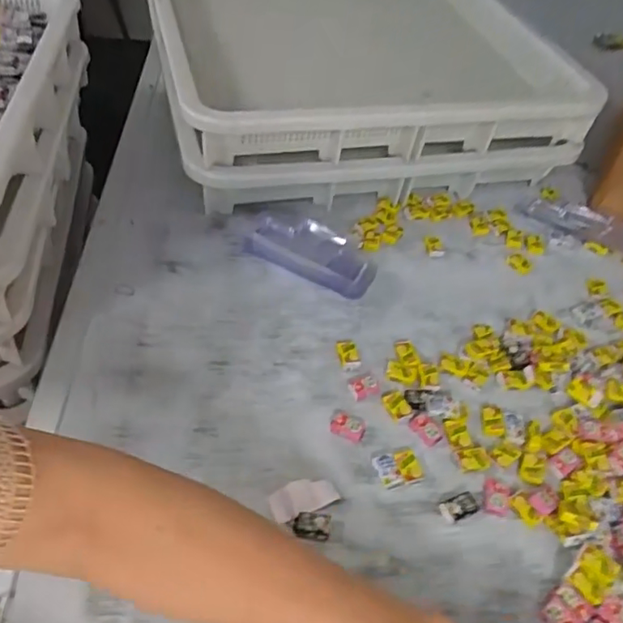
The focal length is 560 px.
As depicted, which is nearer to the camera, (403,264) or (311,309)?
(311,309)

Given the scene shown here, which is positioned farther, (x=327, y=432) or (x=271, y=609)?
(x=327, y=432)

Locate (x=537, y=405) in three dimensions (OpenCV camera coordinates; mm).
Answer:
(202, 84, 512)

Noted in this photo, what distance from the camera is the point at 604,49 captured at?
3.585ft

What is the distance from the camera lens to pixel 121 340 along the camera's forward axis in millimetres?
512

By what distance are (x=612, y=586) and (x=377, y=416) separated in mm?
203

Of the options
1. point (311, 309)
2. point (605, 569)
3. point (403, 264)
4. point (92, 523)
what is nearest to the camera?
point (92, 523)

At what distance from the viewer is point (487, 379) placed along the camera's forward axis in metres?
0.52

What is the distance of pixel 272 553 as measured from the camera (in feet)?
0.96

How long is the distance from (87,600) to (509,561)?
0.971ft

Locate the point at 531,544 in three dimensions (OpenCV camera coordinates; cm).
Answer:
(16.4, 17.4, 42.3)

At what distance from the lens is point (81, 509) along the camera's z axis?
0.894 ft

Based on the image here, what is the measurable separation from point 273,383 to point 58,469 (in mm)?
244

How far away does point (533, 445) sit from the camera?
0.47 meters

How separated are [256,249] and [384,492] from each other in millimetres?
282

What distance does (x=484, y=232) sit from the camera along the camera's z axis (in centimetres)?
66.7

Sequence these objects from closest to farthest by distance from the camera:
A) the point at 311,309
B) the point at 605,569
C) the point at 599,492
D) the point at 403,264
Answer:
the point at 605,569 < the point at 599,492 < the point at 311,309 < the point at 403,264

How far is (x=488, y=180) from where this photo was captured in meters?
0.70

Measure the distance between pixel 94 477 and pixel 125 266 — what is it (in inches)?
13.32

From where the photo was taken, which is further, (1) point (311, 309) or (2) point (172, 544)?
(1) point (311, 309)

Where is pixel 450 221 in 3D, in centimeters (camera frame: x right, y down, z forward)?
(16.5, -10.7, 67.7)

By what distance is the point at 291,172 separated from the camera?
597 millimetres

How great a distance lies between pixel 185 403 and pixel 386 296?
233 mm
